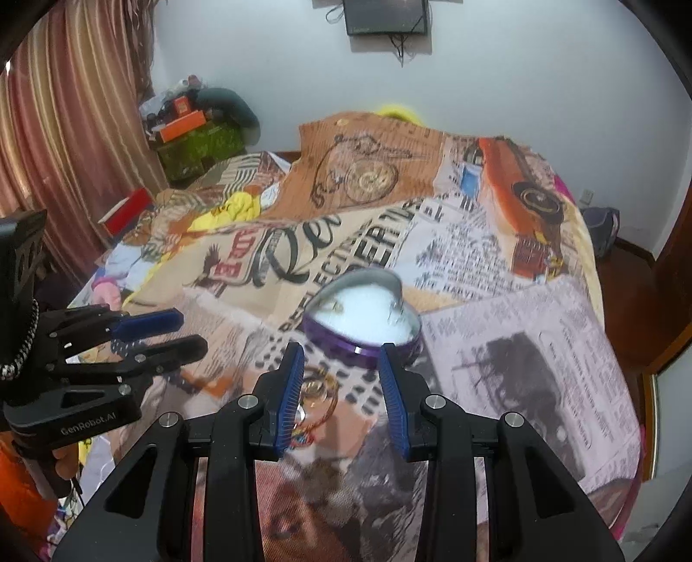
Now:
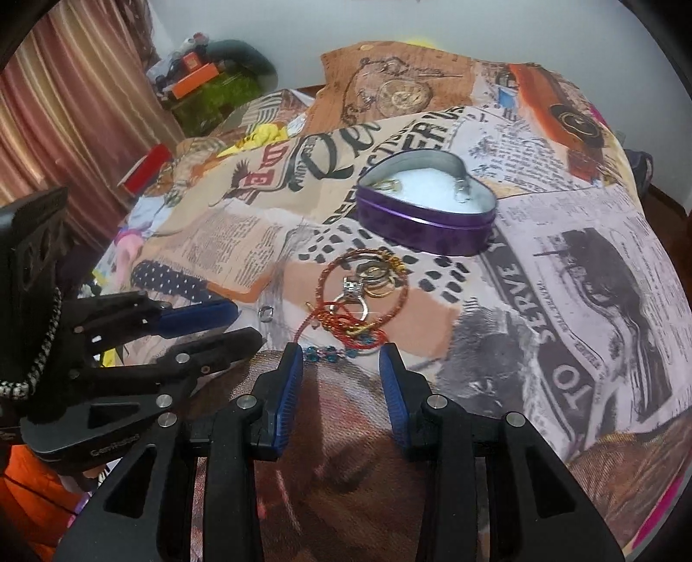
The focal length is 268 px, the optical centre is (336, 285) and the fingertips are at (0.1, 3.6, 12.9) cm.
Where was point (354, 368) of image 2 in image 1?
[291, 457]
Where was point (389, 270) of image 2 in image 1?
[323, 385]
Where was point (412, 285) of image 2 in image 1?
[340, 397]
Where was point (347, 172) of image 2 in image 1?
[303, 277]
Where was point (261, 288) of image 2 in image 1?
[225, 387]
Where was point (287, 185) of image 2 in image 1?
[251, 280]
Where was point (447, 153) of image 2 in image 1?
[390, 270]
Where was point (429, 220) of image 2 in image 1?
[360, 346]
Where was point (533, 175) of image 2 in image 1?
[473, 281]
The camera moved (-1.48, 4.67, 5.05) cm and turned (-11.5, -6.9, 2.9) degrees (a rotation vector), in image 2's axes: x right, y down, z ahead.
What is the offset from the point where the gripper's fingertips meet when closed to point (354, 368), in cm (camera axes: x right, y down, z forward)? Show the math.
In image 1: (291, 457)
Lens distortion: too large to triangulate
Depth ≈ 12.7 cm
Right of the camera = (x − centre x) × depth / focal length = (354 − 336) × 12.7 / 268 = 0.9 cm
Down from the camera = (y − centre y) × depth / focal length = (368 − 285) × 12.7 / 268 = 3.9 cm
Offset = (right, down, depth) − fingertips = (0.9, 3.9, 12.7) − (0.1, 3.6, 12.9) = (0.8, 0.3, -0.2) cm
If I closed now, would that point be between the fingertips? yes
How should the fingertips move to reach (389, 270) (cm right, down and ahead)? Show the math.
In image 1: (323, 385)
Lens distortion: too large to triangulate
Depth ≈ 16.6 cm
Right of the camera = (x − centre x) × depth / focal length = (389 − 336) × 16.6 / 268 = 3.3 cm
Down from the camera = (y − centre y) × depth / focal length = (270 − 285) × 16.6 / 268 = -0.9 cm
Offset = (right, down, depth) − fingertips = (3.3, -0.9, 16.6) − (0.1, 3.6, 12.9) = (3.2, -4.5, 3.7) cm
If I closed now, would that point be between the fingertips? no
